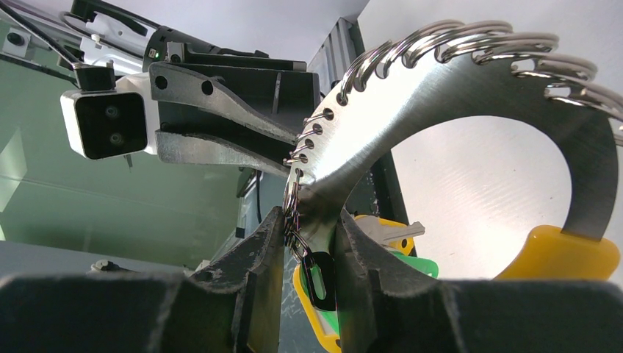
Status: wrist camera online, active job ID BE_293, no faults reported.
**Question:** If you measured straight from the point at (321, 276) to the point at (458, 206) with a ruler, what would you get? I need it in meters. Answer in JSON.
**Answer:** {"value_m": 0.218}

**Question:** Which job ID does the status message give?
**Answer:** BE_293

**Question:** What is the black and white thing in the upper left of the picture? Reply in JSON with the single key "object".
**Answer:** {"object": "robot arm with a gripper"}

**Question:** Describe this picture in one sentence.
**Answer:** A dark two-fingered gripper reaches up to a curved, shiny metal piece edged with coiled wire, with another robot arm at the left and some yellow and green items behind.

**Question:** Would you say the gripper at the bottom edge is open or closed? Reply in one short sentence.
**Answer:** It is nearly closed, with its fingertips close together.

